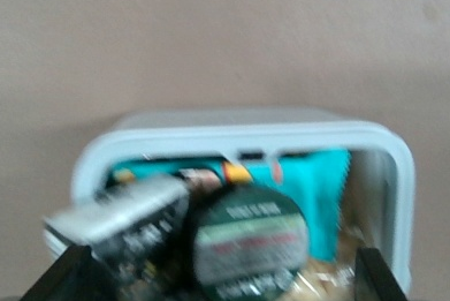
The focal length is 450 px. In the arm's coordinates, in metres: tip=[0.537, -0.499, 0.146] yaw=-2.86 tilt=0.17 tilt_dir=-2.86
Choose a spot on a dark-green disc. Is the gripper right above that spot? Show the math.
Dark-green disc: pixel (249, 246)
Going straight down, the gripper lands at: (219, 258)
Offset right in the image: about 0.012 m
Offset up in the image: about 0.002 m
Image right, in the arm's axes = (cos(yaw), sin(yaw)) = (cos(-2.86), sin(-2.86)) = (-0.961, -0.278)
Image up, in the arm's axes = (-sin(yaw), cos(yaw)) = (0.278, -0.961)
Move = offset right * image right + offset up * image up = 0.012 * (-0.961, -0.278) + 0.002 * (0.278, -0.961) = (-0.011, -0.005) m
Goal = tip + move = (0.537, -0.499) + (-0.011, -0.005) = (0.526, -0.504) m
Length of the move = sqrt((-0.011)^2 + (-0.005)^2) = 0.012 m
Lined up (within 0.02 m)? 0.012 < 0.02, so yes
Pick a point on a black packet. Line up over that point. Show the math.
Black packet: pixel (139, 277)
Going straight down, the gripper lands at: (219, 258)
Offset right in the image: about -0.032 m
Offset up in the image: about -0.002 m
Image right, in the arm's axes = (cos(yaw), sin(yaw)) = (cos(-2.86), sin(-2.86)) = (-0.961, -0.278)
Image up, in the arm's axes = (-sin(yaw), cos(yaw)) = (0.278, -0.961)
Move = offset right * image right + offset up * image up = -0.032 * (-0.961, -0.278) + (-0.002) * (0.278, -0.961) = (0.030, 0.011) m
Goal = tip + move = (0.537, -0.499) + (0.030, 0.011) = (0.567, -0.488) m
Length of the move = sqrt(0.030^2 + 0.011^2) = 0.032 m
Already lined up (within 0.02 m)? 0.032 >= 0.02, so no
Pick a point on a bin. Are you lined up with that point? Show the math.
Bin: pixel (391, 171)
Going straight down, the gripper lands at: (219, 258)
Offset right in the image: about 0.082 m
Offset up in the image: about 0.027 m
Image right, in the arm's axes = (cos(yaw), sin(yaw)) = (cos(-2.86), sin(-2.86)) = (-0.961, -0.278)
Image up, in the arm's axes = (-sin(yaw), cos(yaw)) = (0.278, -0.961)
Move = offset right * image right + offset up * image up = 0.082 * (-0.961, -0.278) + 0.027 * (0.278, -0.961) = (-0.071, -0.049) m
Goal = tip + move = (0.537, -0.499) + (-0.071, -0.049) = (0.466, -0.548) m
Length of the move = sqrt((-0.071)^2 + (-0.049)^2) = 0.086 m
Lined up (within 0.02 m)? 0.086 >= 0.02, so no
